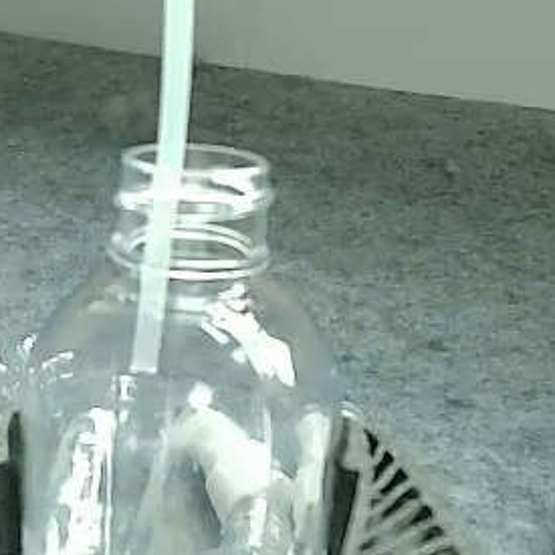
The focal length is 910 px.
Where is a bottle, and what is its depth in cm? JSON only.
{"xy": [140, 465], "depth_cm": 10.6}
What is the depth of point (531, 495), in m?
0.256
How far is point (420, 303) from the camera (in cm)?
32.7
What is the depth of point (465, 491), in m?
0.259
